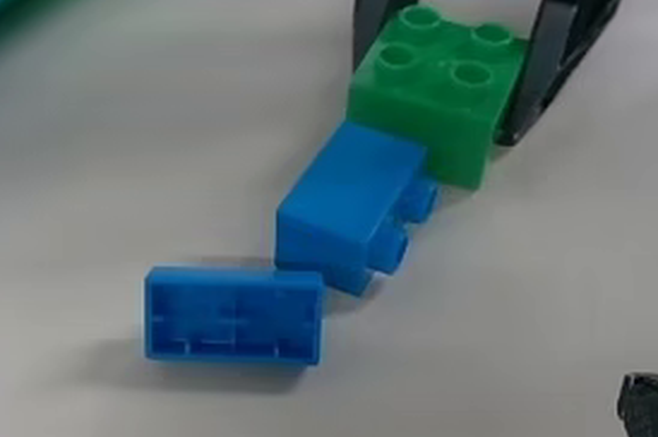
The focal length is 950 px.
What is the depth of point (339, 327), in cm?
18.0
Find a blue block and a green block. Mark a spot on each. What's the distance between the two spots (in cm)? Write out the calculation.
Blue block: pixel (344, 217), depth ~ 17.7 cm
Green block: pixel (435, 85), depth ~ 19.2 cm
Difference in the image plane ~ 3.5 cm
Depth difference = 19.2 - 17.7 = 1.5 cm
Total distance = sqrt(difference in the image plane**2 + depth difference**2) = sqrt(3.5**2 + 1.5**2) = 3.8 cm
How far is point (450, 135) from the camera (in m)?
0.191
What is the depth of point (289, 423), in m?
0.166
